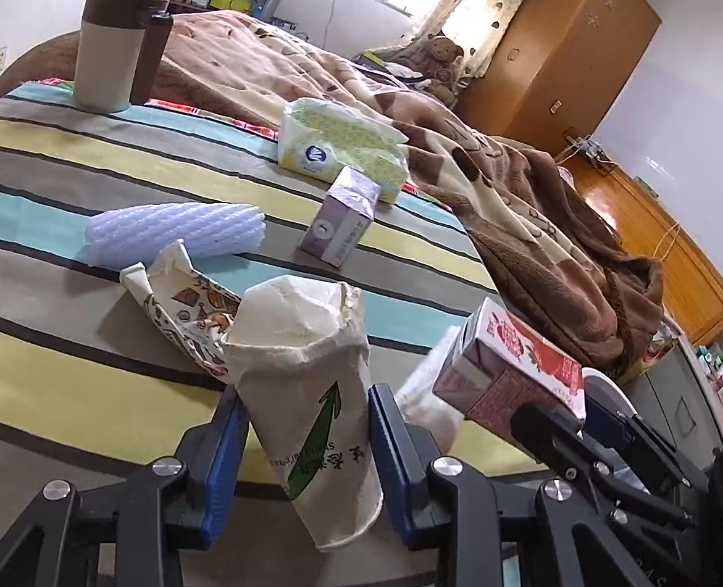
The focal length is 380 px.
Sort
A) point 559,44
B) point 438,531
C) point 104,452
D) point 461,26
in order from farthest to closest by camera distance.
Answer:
point 461,26, point 559,44, point 104,452, point 438,531

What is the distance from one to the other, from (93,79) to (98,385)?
296 mm

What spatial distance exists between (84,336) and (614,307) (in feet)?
3.53

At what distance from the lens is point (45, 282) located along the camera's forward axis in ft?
0.49

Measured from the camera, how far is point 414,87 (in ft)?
6.97

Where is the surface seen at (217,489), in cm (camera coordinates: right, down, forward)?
(-3.0, 4.3, 7.1)

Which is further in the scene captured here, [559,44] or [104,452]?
[559,44]

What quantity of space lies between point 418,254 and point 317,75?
81.7 cm

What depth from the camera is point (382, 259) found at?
1.071ft

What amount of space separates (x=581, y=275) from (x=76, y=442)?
3.285ft

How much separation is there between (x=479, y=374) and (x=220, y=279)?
156mm

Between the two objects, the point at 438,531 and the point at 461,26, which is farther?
the point at 461,26

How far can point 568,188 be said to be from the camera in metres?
1.11

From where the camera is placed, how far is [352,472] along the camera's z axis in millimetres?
110

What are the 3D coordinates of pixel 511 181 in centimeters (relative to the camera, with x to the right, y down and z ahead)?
(48.4, -35.1, 110.5)

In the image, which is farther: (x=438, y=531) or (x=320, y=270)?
(x=320, y=270)

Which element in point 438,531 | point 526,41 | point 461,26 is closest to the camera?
point 438,531

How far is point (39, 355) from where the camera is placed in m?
0.12

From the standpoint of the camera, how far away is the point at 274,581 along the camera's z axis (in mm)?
120

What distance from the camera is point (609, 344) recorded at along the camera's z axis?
77.0 centimetres

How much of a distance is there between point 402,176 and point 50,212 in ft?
1.06

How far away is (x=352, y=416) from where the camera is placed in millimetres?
106

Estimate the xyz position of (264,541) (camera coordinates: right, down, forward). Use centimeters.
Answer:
(-3.7, 10.4, 13.1)
